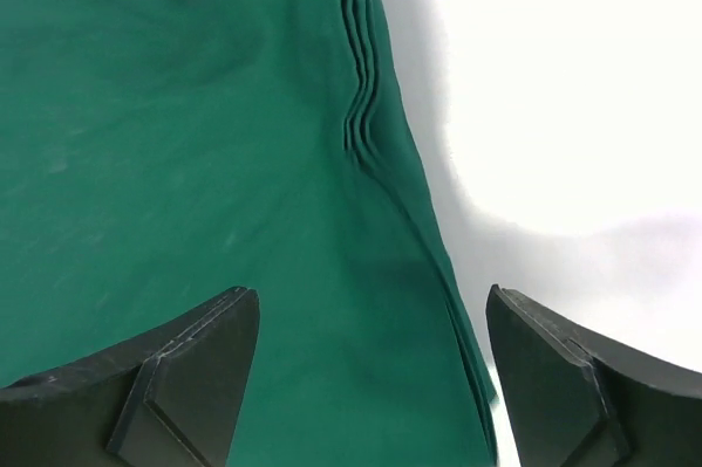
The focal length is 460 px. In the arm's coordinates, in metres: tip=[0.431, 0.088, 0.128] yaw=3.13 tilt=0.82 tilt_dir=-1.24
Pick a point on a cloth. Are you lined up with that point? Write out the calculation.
Cloth: at (176, 165)
Spot straight below the gripper: (423, 255)
Error right in the picture ≈ -0.142 m
Error up in the picture ≈ 0.045 m
Picture right, in the arm's axes = (cos(yaw), sin(yaw)) = (cos(3.13), sin(3.13)) = (-1.000, 0.012)
Picture up, in the arm's axes = (-sin(yaw), cos(yaw)) = (-0.012, -1.000)
Move = error right · picture right + error up · picture up = -0.142 · (-1.000, 0.012) + 0.045 · (-0.012, -1.000) = (0.141, -0.047) m
Target = tip + move = (0.431, 0.088) + (0.141, -0.047) = (0.572, 0.041) m
Distance to move = √(0.141² + (-0.047)²) = 0.149 m
Lined up (within 0.02 m)? 0.149 ≥ 0.02, so no
